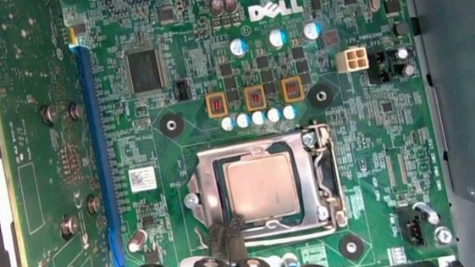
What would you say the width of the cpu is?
Approx. 3.3 cm.

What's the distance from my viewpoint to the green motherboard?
Approx. 16.5 cm.

